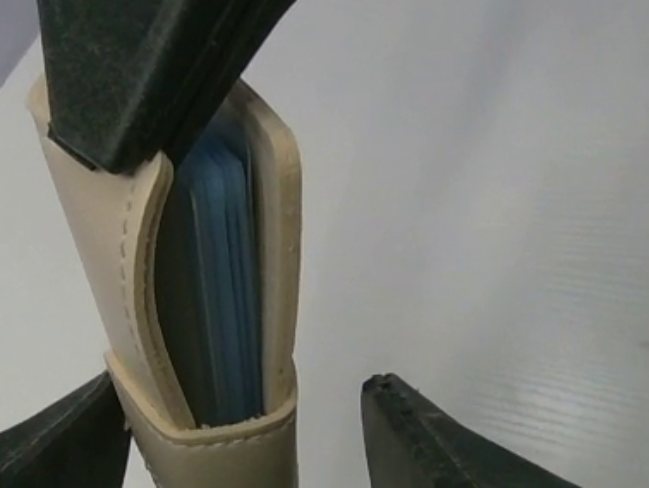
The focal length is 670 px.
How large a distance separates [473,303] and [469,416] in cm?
6.0

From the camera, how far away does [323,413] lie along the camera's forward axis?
13.13 inches

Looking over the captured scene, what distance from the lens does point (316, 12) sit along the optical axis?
0.534 metres

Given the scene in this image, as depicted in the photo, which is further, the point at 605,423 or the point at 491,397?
the point at 491,397

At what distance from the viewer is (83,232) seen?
9.1 centimetres

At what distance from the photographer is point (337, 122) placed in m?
0.454

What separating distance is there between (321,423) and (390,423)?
228mm

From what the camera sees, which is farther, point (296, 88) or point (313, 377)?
point (296, 88)

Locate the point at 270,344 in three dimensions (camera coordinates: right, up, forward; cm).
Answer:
(-0.8, -1.5, 10.0)

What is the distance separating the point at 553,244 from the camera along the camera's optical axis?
344mm

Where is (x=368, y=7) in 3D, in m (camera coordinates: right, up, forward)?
(0.031, 0.172, 0.513)

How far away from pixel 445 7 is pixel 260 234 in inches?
16.75

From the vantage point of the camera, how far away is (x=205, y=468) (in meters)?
0.101

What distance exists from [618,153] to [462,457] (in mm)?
307

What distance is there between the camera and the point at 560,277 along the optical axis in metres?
0.332

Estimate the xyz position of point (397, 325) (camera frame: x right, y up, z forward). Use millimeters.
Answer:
(37, -42, 348)

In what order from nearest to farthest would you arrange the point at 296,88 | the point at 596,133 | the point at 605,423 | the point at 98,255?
1. the point at 98,255
2. the point at 605,423
3. the point at 596,133
4. the point at 296,88

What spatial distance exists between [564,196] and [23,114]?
0.495 metres

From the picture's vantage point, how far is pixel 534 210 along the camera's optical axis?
359 mm

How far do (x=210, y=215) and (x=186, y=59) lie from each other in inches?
0.79

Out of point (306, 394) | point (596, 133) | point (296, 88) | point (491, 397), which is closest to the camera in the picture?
point (491, 397)

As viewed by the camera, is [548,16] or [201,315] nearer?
[201,315]

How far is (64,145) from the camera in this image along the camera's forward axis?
8.5 centimetres
